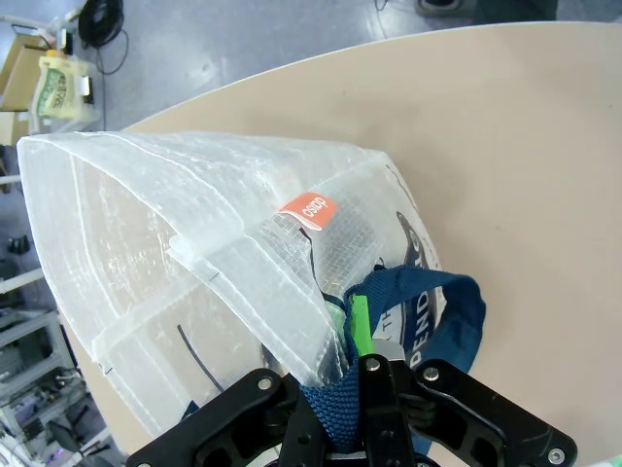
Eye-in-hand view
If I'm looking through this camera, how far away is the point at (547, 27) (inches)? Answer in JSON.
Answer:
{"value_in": 10.6}
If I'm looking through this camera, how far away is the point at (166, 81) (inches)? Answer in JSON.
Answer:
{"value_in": 52.6}
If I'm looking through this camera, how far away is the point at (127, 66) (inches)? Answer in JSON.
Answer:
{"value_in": 54.3}
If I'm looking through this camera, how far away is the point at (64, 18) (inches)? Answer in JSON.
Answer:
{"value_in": 52.6}
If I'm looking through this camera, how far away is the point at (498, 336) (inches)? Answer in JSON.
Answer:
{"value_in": 13.8}
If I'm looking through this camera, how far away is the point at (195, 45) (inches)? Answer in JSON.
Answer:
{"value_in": 49.9}
